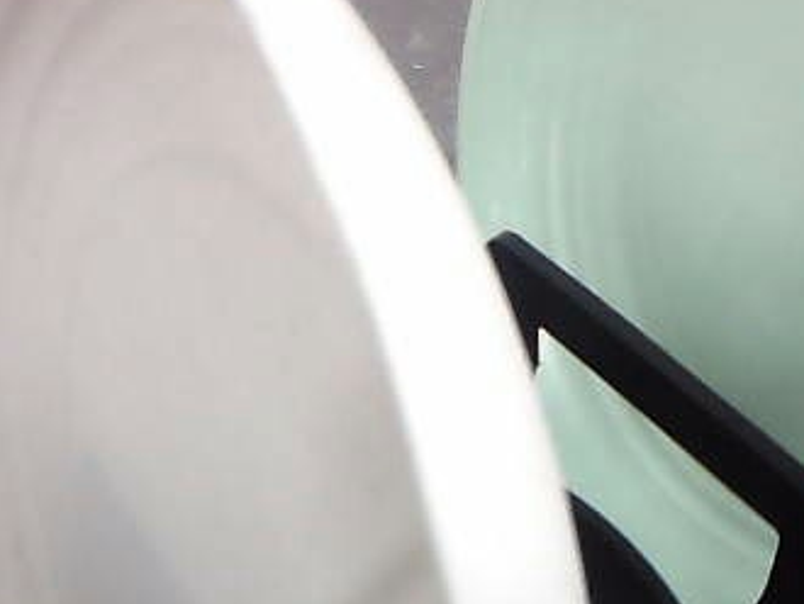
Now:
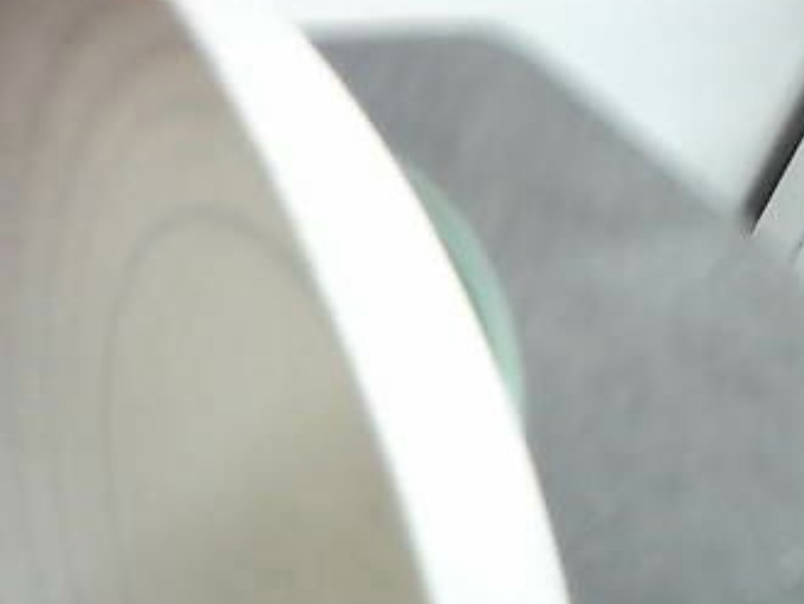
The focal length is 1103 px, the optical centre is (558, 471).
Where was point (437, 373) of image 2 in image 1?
moved
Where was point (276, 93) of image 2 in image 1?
moved
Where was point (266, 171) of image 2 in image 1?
moved
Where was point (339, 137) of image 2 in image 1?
moved
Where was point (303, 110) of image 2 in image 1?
moved
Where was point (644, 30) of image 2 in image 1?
out of view
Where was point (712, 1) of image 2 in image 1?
out of view
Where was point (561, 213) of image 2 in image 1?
out of view
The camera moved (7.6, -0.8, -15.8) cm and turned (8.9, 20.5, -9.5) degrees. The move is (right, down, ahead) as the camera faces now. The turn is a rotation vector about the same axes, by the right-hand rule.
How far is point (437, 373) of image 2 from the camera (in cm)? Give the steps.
Match in image 1: it moved, so can't triangulate
Estimated depth ≈ 8.1 cm
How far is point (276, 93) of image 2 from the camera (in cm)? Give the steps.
Match in image 1: it moved, so can't triangulate
Estimated depth ≈ 8.4 cm
